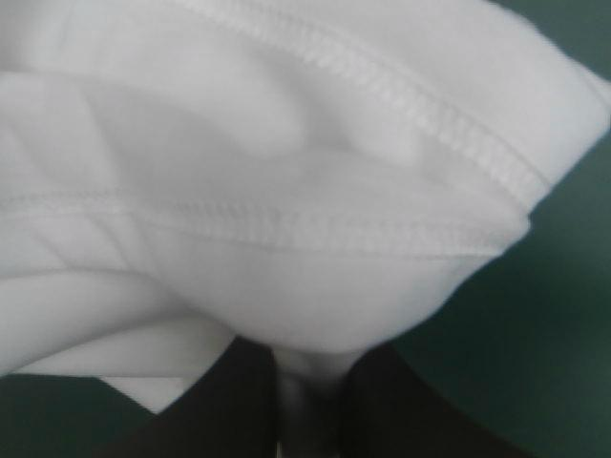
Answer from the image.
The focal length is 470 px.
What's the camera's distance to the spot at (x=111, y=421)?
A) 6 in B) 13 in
A) 6 in
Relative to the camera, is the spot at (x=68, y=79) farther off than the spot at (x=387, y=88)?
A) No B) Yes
B) Yes
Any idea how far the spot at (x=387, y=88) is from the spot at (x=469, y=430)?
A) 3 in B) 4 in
A) 3 in
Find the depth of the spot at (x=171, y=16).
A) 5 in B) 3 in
A) 5 in
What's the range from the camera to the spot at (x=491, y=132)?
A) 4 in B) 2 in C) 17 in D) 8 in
A) 4 in
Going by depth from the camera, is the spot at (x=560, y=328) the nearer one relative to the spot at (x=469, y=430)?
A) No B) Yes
A) No
